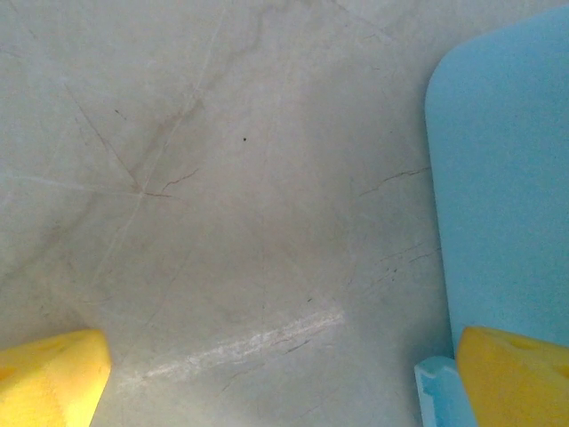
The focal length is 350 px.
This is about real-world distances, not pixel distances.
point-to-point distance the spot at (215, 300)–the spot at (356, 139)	6.4 centimeters
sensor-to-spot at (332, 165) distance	10.6 centimeters
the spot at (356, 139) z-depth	10.7 centimeters
